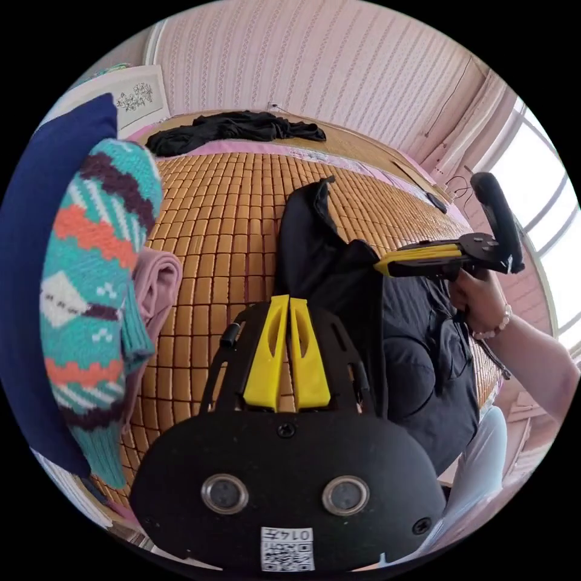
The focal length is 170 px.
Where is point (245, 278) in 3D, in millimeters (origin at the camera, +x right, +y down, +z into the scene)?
(-66, -26, 230)

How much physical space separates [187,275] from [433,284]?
50.2cm

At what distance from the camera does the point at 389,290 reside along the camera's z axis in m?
0.284

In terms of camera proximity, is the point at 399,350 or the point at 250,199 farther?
the point at 250,199

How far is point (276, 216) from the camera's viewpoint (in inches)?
11.48

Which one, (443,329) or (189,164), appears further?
(189,164)

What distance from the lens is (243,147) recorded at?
1.347ft

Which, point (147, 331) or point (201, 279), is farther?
point (201, 279)

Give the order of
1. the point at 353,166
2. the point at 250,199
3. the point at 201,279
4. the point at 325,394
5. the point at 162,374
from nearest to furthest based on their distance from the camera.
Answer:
the point at 325,394
the point at 162,374
the point at 201,279
the point at 250,199
the point at 353,166

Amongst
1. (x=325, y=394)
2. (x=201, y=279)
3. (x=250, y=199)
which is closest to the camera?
(x=325, y=394)

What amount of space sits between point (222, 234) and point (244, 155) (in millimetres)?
339

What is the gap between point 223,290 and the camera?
21.5cm

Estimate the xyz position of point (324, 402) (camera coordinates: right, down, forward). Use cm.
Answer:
(1.2, 4.3, 6.0)

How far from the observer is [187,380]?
160 millimetres

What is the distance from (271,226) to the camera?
27.9 cm

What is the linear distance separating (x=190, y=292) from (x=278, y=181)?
12.44 inches

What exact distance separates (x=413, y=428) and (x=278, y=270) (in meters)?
0.330

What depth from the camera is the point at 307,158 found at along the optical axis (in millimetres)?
451

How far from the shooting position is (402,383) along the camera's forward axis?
191mm

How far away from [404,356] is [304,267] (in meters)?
0.199

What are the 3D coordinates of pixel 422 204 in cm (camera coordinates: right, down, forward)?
(56.4, -40.1, 55.4)

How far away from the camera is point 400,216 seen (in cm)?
42.3

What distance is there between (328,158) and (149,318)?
704 millimetres
